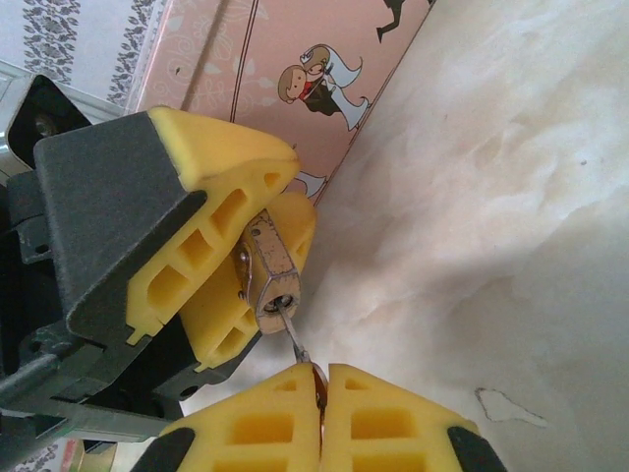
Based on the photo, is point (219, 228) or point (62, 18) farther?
point (62, 18)

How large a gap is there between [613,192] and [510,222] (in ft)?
0.07

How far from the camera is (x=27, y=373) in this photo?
7.7 centimetres

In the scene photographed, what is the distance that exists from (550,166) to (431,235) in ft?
0.12

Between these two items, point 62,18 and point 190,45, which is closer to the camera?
point 190,45

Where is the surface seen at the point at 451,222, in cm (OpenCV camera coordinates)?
(4.1, -0.5, 11.5)

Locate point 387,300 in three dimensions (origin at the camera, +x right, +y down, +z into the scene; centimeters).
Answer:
(2.4, 2.0, 12.9)

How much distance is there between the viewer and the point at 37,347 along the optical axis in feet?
0.27

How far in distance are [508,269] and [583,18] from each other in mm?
66

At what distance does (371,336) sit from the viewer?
13.1cm

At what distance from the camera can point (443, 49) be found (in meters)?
0.14

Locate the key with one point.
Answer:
(293, 336)

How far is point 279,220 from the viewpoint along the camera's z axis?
0.417 ft

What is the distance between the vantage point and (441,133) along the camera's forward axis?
0.416 ft

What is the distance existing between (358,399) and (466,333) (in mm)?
43

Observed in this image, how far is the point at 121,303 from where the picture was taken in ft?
0.27

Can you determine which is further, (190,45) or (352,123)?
(352,123)

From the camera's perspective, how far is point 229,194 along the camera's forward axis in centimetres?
10.0
